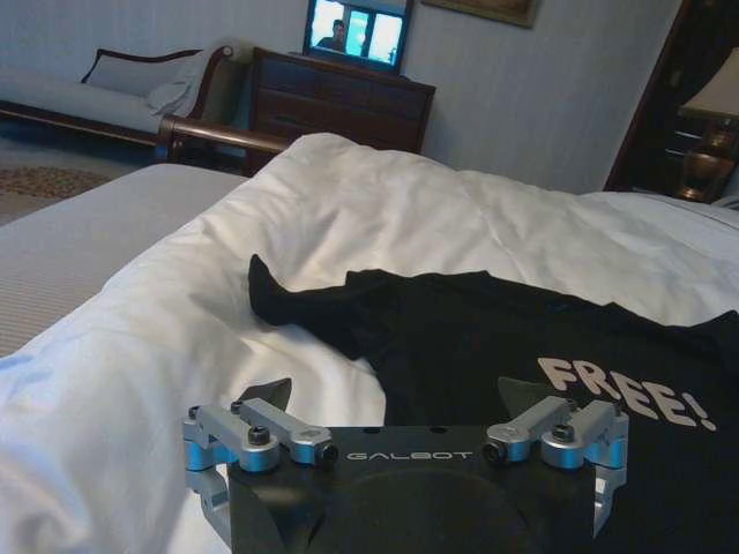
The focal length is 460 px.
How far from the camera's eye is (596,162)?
350.6 centimetres

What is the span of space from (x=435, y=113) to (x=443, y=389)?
10.870 feet

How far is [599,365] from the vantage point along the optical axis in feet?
1.543

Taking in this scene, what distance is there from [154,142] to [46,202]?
787mm

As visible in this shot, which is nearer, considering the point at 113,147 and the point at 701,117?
the point at 701,117

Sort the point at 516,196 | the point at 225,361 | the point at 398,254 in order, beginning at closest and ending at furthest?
the point at 225,361, the point at 398,254, the point at 516,196

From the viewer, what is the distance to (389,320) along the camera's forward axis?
444mm

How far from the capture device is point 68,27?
312.3 cm

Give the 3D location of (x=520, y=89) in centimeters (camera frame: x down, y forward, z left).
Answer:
(-141.2, 330.2, -108.0)

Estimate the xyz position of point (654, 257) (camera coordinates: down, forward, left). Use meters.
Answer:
(-0.053, 0.947, -0.590)

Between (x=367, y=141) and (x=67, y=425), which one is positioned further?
(x=367, y=141)

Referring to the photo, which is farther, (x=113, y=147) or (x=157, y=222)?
(x=113, y=147)

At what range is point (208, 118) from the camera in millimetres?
2794

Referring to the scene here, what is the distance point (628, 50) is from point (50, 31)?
4040 millimetres

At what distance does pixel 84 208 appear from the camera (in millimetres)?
1024

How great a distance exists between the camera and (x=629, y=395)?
434mm

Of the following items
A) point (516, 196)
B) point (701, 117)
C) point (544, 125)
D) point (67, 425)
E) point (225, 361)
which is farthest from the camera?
point (544, 125)

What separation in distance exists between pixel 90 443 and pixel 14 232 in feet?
2.725

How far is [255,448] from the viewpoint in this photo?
0.419 feet

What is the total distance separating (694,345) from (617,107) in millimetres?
3440

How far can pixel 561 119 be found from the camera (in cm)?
338.1

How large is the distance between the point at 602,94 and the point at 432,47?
4.237 feet

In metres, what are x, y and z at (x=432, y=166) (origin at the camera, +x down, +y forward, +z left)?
(-0.357, 1.398, -0.186)
